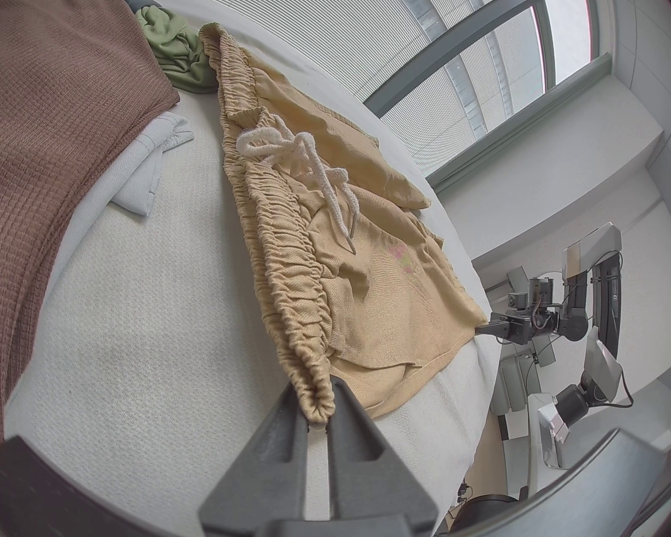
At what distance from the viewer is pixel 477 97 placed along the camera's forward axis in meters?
1.231

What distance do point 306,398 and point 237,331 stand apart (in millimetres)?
44

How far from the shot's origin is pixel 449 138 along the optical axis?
158.0 centimetres

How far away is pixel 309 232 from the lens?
0.355 feet

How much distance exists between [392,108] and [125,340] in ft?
5.417

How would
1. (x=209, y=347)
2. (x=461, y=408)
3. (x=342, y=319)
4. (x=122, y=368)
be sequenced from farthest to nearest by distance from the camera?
(x=461, y=408), (x=342, y=319), (x=209, y=347), (x=122, y=368)

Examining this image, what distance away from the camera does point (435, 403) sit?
191mm

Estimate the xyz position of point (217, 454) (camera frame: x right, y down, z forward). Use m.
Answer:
(-0.042, 0.070, 0.058)

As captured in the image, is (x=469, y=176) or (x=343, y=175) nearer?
(x=343, y=175)

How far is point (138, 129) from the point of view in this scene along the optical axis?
69 millimetres

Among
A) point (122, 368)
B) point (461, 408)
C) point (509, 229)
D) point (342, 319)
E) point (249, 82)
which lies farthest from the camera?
point (509, 229)

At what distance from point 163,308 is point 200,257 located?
0.031 metres

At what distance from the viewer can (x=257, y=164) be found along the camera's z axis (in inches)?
4.37

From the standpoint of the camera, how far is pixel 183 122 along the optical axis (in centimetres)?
10.6

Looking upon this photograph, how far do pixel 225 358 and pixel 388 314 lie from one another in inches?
4.92

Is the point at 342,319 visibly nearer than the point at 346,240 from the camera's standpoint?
Yes

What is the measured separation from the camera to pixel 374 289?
170 millimetres

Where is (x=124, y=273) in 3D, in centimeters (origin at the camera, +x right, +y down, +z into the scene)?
(-8.1, 0.3, 6.1)

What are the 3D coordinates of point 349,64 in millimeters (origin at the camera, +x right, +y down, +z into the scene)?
(110, -1157, 956)

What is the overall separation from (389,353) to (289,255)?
0.345ft

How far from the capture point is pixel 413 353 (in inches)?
6.93

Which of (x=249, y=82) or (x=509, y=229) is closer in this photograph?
(x=249, y=82)

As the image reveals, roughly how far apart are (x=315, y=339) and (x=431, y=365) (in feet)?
0.567
